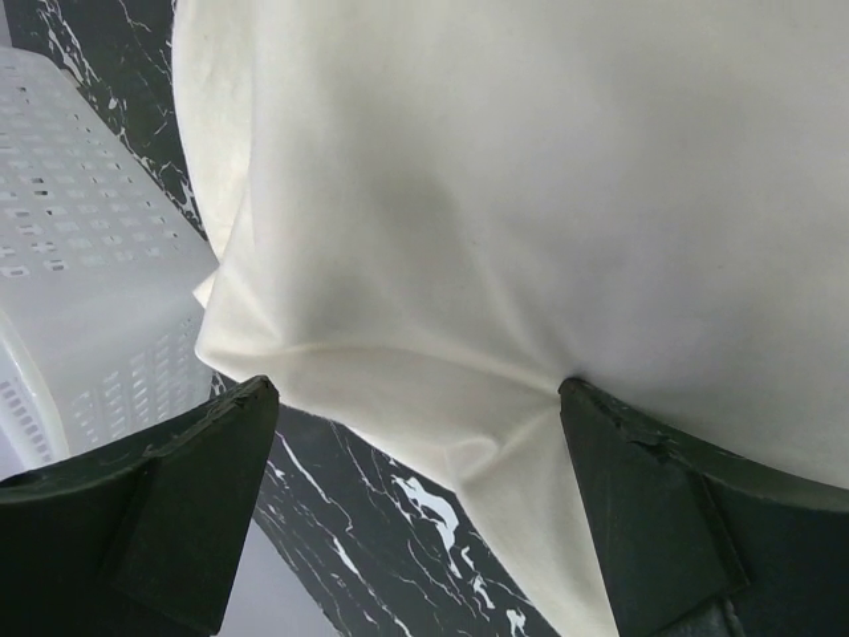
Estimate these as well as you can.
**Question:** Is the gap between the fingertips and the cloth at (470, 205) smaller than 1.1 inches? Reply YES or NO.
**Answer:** NO.

